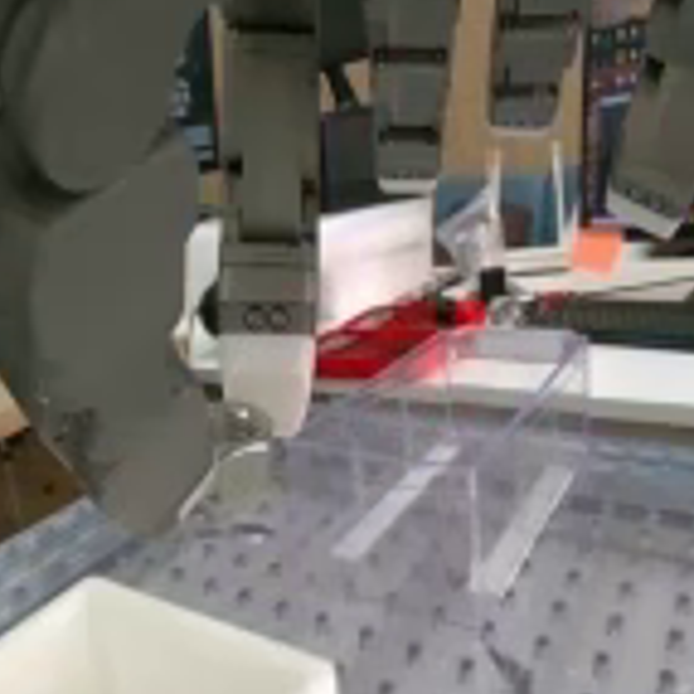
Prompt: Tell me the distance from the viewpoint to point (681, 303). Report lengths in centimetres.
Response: approximately 94.7 cm

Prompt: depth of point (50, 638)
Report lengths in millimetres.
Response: approximately 217 mm

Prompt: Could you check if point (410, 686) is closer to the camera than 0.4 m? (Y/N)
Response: Y

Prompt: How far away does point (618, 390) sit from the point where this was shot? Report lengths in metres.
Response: approximately 0.732 m

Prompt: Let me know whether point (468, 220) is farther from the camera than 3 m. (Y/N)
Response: N

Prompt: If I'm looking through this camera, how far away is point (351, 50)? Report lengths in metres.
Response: approximately 1.377 m

